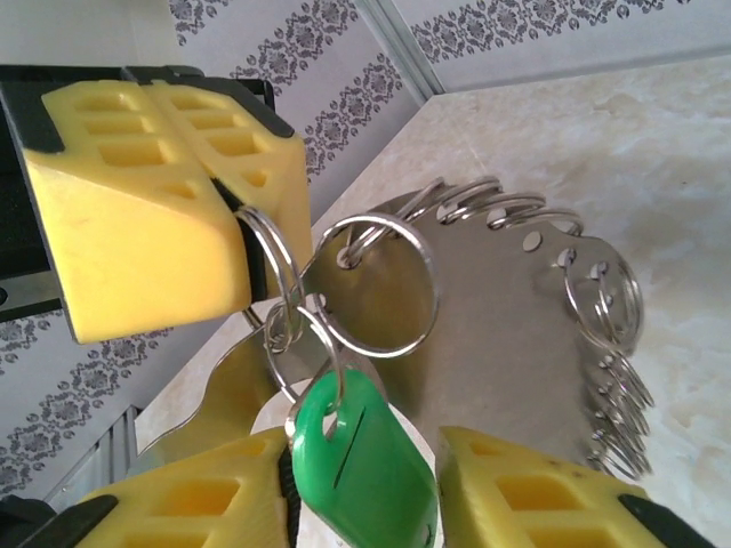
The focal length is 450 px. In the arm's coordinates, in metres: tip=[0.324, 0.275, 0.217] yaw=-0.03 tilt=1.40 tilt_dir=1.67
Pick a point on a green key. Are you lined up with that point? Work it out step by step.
Green key: pixel (363, 468)
Going straight down, the gripper lands at: (368, 448)
Gap right in the image ≈ 0.005 m
Gap up in the image ≈ -0.011 m
Image right, in the arm's axes = (cos(yaw), sin(yaw)) = (cos(-0.03), sin(-0.03)) = (1.000, -0.030)
Image up, in the arm's axes = (-sin(yaw), cos(yaw)) = (0.030, 1.000)
Move = gap right · image right + gap up · image up = 0.005 · (1.000, -0.030) + (-0.011) · (0.030, 1.000) = (0.005, -0.011) m
Goal = tip + move = (0.324, 0.275) + (0.005, -0.011) = (0.329, 0.264) m
Distance to move = √(0.005² + (-0.011)²) = 0.012 m
Lined up (within 0.02 m)? 0.012 < 0.02, so yes
